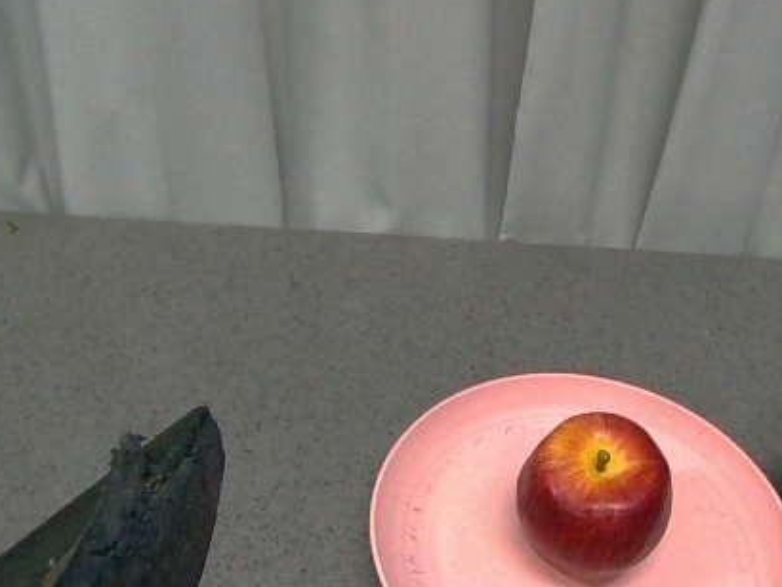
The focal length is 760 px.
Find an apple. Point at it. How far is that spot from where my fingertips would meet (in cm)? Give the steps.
Where the fingertips would meet: at (537, 432), depth ≈ 10.2 cm
Apple: at (596, 483), depth ≈ 37.1 cm
Forward = object depth − fingertip depth = 37.1 − 10.2 = 26.9 cm
Right of the fingertips ≈ 5.6 cm
Down from the fingertips ≈ 7.4 cm
Distance = √(forward² + right² + down²) = √(26.9² + 5.6² + 7.4²) = 28.5 cm
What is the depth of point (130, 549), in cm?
7.5
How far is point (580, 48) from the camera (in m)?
0.596
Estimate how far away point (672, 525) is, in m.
0.434
